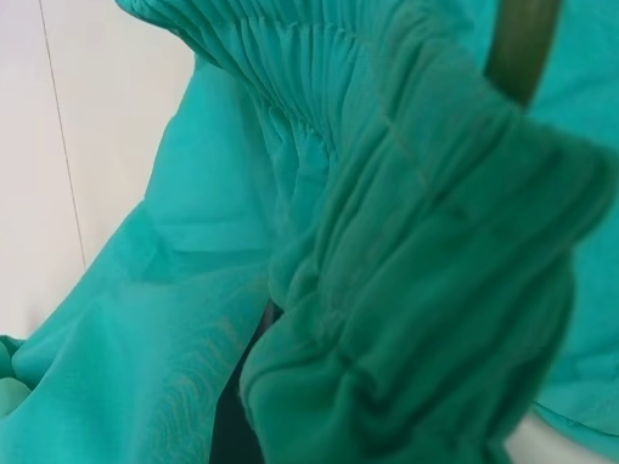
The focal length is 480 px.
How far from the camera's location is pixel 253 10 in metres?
0.087

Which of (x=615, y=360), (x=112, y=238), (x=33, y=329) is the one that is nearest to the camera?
(x=615, y=360)

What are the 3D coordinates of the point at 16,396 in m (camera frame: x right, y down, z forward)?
(-0.090, 0.051, 0.139)

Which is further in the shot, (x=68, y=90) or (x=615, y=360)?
(x=68, y=90)

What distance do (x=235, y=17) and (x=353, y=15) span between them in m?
0.024

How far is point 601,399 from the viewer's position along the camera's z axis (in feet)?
0.389

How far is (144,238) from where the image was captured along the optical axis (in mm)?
149

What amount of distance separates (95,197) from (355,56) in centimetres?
19.1

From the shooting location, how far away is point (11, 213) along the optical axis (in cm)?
25.5

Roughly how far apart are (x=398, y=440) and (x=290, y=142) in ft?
0.206

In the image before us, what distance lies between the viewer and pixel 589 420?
0.394 feet

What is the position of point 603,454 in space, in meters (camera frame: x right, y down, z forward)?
(0.076, 0.058, 0.125)

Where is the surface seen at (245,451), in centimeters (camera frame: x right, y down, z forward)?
(-0.9, 3.0, 6.4)

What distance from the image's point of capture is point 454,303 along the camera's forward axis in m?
0.085

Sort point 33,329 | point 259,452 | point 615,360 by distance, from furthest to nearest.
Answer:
point 33,329
point 615,360
point 259,452

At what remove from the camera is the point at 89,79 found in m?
0.252

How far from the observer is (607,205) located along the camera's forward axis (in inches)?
4.53

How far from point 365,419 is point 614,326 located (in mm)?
83

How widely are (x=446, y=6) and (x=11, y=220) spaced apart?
9.44 inches

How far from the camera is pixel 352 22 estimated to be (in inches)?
3.13

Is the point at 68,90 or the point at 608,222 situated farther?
the point at 68,90

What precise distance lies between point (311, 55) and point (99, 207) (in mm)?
178
